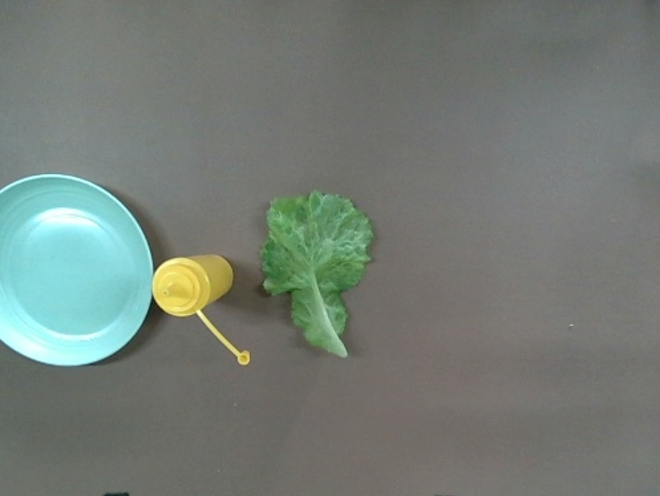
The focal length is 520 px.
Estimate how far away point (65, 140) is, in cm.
53.3
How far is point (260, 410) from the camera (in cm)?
57.8
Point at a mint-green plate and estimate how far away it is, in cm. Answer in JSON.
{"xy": [59, 270], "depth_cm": 55.0}
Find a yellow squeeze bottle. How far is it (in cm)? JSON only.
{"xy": [191, 282], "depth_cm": 40.4}
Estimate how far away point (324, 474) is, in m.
0.59
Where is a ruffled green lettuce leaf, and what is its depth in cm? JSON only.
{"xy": [318, 259], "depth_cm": 52.7}
